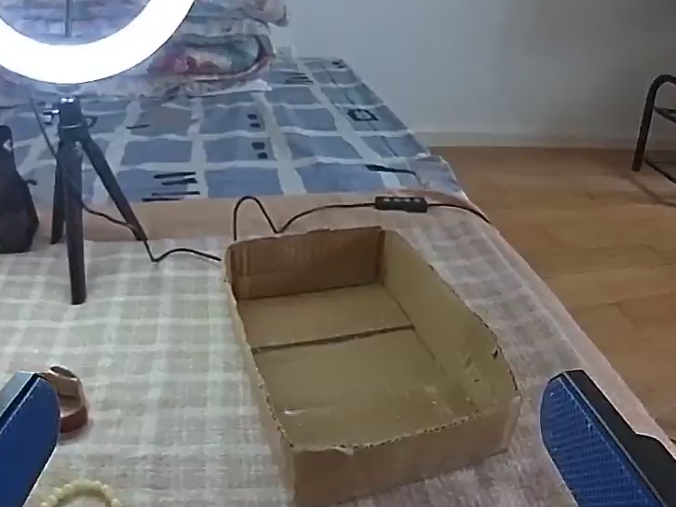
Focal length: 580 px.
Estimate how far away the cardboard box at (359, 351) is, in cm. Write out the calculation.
True size: about 18.4 cm
Edges: (255, 382), (478, 317)
Size in pixels = sqrt((478 - 255)^2 + (382 - 317)^2) = 232 px
Depth = focal length * true size / size in pixels = 580 * 18.4 / 232 = 46.0 cm
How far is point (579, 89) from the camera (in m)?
1.906
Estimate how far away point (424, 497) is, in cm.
34.2
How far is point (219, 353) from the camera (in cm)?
47.8
